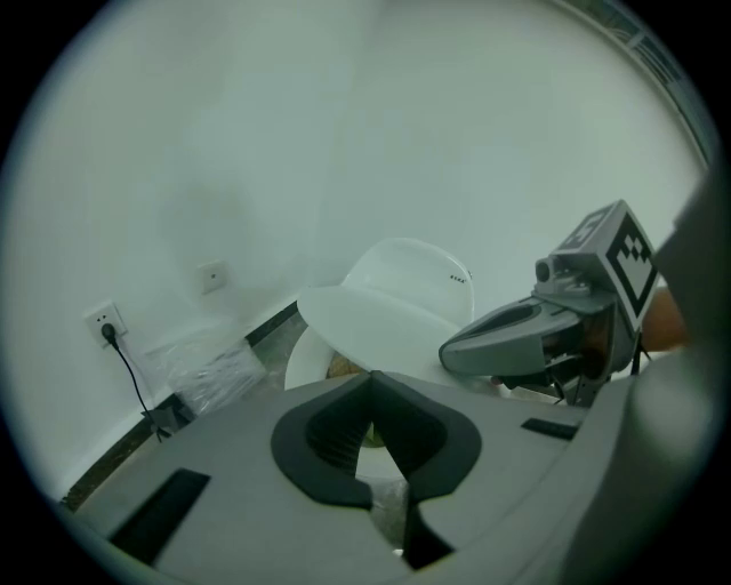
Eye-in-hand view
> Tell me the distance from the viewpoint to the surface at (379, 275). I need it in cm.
Estimated at 50.3 cm.
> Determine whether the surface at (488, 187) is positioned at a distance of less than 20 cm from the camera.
no
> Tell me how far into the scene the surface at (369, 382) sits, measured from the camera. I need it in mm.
The surface at (369, 382) sits about 98 mm away.
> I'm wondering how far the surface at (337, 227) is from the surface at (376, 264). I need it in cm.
Estimated: 43.3 cm.
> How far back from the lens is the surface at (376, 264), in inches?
Its depth is about 19.8 in.
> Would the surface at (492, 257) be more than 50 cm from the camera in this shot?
yes
